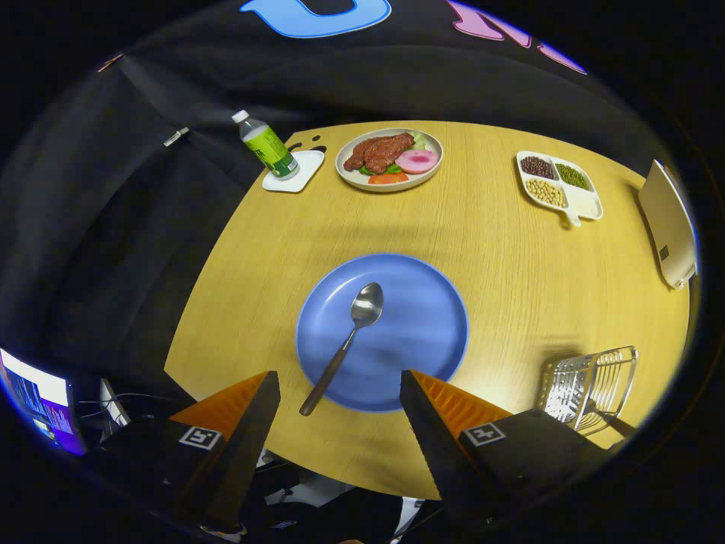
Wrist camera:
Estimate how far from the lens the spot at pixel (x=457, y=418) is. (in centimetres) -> 8.2 cm from the camera.
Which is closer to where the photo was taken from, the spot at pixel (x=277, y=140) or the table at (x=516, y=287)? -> The closer one is the table at (x=516, y=287).
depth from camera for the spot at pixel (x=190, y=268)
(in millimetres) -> Roughly 751 mm from the viewpoint.
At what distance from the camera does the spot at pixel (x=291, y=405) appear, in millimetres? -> The camera is 265 mm from the spot at pixel (x=291, y=405).
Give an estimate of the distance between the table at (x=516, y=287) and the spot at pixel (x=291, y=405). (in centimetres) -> Somewhere around 32.8 cm.
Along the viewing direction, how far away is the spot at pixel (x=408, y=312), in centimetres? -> Approximately 27.9 cm.
